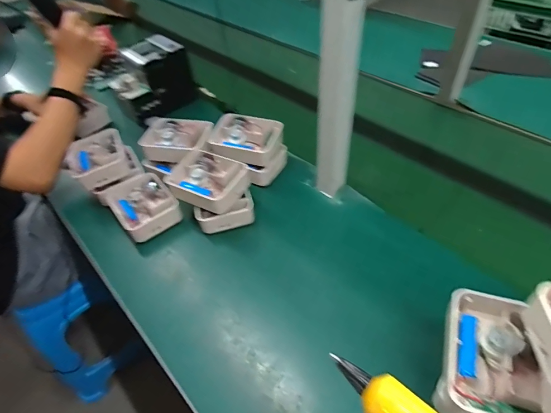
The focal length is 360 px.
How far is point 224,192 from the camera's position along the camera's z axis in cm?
60.4

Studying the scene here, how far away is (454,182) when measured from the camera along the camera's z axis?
0.781m

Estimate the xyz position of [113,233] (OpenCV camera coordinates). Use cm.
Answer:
(-30.7, 5.1, 67.2)

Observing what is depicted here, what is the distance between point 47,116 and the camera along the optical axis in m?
0.688

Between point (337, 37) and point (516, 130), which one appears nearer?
point (337, 37)

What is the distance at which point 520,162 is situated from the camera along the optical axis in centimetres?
76.1

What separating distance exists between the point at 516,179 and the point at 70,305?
1114 millimetres

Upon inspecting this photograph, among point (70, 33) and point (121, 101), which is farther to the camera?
point (121, 101)

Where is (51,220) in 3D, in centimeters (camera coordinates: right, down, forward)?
(-50.5, 3.1, 79.7)

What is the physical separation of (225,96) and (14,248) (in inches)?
23.83

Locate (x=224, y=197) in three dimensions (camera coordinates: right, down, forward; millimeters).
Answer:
(-86, -16, 604)

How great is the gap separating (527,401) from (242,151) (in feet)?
1.812

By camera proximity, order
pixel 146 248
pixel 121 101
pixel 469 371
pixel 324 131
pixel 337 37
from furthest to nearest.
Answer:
pixel 121 101 > pixel 146 248 > pixel 324 131 > pixel 337 37 > pixel 469 371

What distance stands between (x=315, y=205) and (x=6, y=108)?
2.656 ft

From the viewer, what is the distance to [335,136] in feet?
1.926

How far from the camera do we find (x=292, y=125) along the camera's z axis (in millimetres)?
1038

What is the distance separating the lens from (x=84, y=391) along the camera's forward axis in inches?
43.12

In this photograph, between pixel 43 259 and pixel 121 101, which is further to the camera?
pixel 121 101

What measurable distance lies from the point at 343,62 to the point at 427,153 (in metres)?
0.385

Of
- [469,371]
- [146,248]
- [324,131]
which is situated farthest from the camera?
[146,248]

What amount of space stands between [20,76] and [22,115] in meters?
0.881

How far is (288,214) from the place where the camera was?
675mm

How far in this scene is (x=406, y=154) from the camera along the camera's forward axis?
79.8 centimetres
